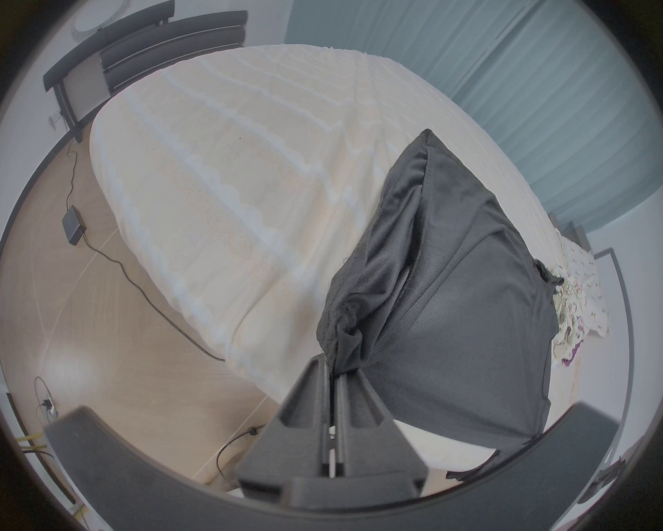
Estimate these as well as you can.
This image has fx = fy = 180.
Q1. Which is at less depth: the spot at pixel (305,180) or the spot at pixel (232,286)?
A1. spot at pixel (232,286)

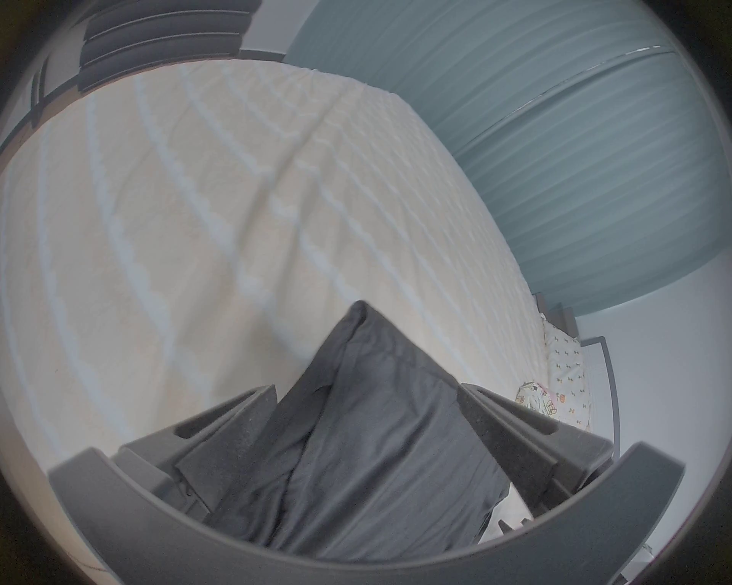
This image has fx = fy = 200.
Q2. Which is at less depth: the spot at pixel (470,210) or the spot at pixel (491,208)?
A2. spot at pixel (470,210)

